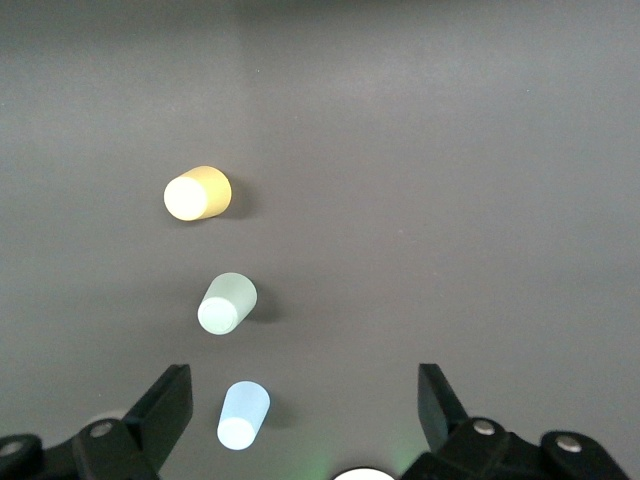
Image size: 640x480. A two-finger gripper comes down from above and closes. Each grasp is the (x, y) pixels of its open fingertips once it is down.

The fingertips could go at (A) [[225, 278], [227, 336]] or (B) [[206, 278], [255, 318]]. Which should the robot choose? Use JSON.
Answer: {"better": "A", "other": "slips"}

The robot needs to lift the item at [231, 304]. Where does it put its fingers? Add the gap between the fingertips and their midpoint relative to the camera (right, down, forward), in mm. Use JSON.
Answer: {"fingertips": [[199, 291], [249, 321]], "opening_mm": 83, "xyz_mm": [-140, 92, 552]}

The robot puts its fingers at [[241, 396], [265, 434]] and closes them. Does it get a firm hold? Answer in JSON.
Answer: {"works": true}

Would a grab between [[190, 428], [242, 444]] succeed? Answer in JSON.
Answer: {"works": false, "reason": "slips"}

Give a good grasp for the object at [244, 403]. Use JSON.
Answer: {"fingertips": [[215, 411], [267, 426]]}

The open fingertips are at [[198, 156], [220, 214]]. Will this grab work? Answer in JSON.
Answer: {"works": false, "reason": "slips"}

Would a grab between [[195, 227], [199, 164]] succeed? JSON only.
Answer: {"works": true}

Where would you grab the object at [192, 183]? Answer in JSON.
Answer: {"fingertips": [[184, 166], [209, 223]]}

